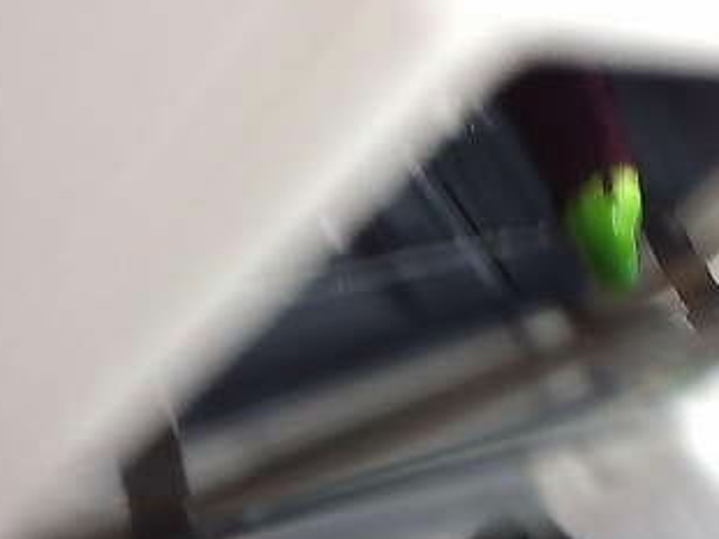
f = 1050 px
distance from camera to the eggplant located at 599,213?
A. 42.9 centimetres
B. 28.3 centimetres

B. 28.3 centimetres

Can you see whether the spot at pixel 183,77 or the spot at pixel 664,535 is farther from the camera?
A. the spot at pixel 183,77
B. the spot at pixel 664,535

B. the spot at pixel 664,535

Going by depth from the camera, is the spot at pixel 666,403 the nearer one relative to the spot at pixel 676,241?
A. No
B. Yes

B. Yes

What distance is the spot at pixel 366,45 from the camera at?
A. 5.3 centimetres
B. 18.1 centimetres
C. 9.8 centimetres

C. 9.8 centimetres

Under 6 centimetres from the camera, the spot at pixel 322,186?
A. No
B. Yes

A. No

